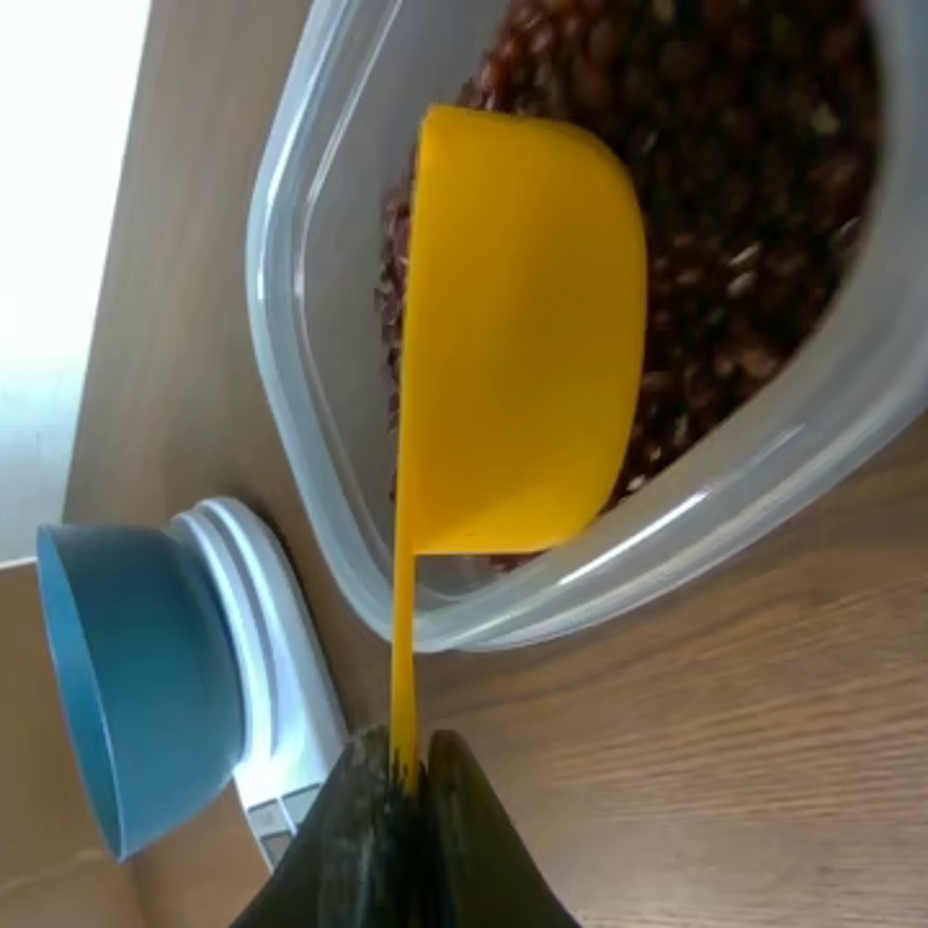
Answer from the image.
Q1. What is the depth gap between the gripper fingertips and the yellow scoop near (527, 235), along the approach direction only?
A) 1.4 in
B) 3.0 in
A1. A

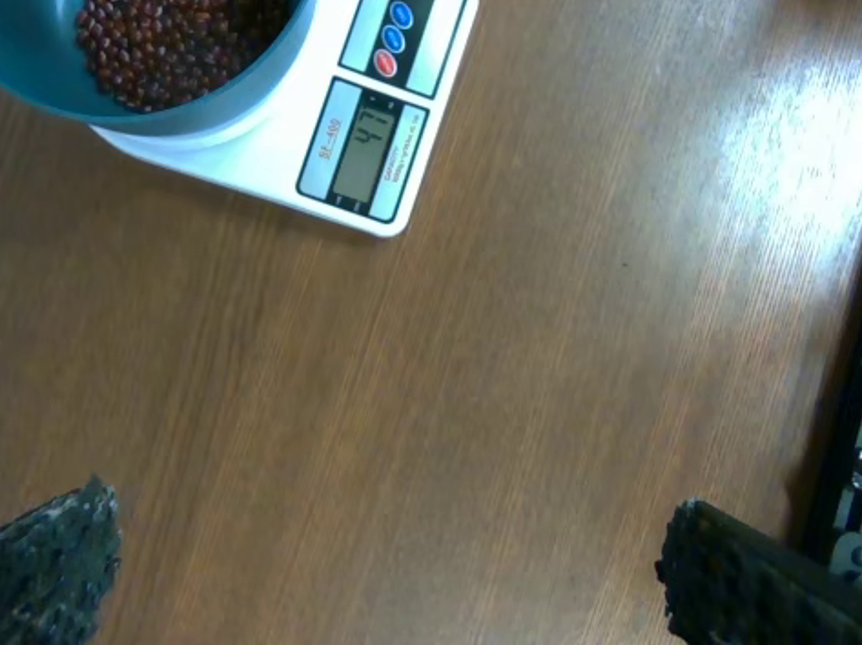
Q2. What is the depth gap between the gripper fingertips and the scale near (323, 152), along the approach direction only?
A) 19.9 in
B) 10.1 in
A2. B

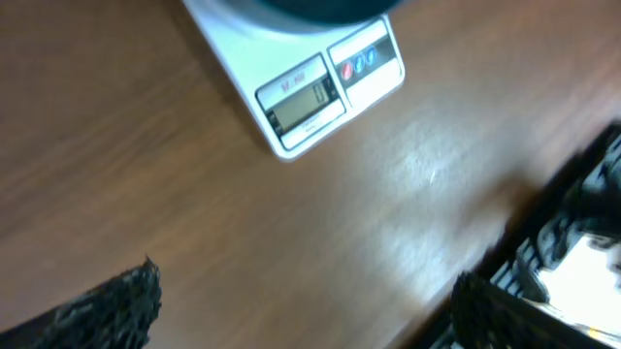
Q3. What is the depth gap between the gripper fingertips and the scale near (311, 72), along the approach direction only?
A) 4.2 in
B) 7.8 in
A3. B

